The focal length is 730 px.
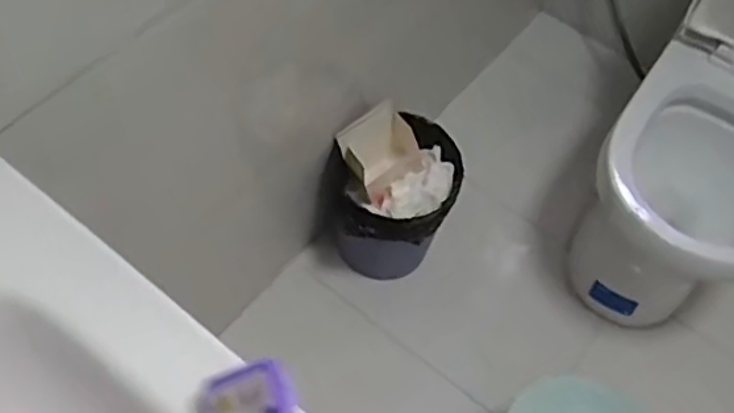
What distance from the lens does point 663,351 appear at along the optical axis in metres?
1.59

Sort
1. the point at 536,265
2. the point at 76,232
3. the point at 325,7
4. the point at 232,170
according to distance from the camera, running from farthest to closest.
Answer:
the point at 536,265 → the point at 232,170 → the point at 325,7 → the point at 76,232

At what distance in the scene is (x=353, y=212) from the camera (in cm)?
136.4

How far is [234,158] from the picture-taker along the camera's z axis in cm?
152.0

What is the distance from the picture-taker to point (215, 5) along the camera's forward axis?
1.46m

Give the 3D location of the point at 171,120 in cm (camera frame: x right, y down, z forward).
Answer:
(-40.4, -17.8, 151.5)

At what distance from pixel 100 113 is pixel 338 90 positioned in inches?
19.53

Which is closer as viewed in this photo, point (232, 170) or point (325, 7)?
point (325, 7)

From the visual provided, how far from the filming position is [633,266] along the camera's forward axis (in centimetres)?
145.7

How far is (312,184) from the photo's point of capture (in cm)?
150.3

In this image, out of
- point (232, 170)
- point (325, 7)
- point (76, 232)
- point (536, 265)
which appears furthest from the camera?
point (536, 265)

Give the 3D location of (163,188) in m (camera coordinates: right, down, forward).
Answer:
(-0.426, -0.037, 1.538)

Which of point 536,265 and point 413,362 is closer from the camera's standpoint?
point 413,362

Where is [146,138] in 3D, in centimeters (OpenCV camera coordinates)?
(-45.7, -14.1, 152.2)

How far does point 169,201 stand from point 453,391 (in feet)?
2.30

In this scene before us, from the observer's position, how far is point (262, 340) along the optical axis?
139.2cm

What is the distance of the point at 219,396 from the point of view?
0.44m

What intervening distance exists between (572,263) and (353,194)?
0.56 metres

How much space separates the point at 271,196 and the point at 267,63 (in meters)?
0.27

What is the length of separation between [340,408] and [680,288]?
69.2 centimetres

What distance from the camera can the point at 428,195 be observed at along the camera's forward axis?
54.45 inches

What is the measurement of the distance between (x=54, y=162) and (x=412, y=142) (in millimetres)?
731

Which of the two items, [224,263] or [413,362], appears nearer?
[413,362]
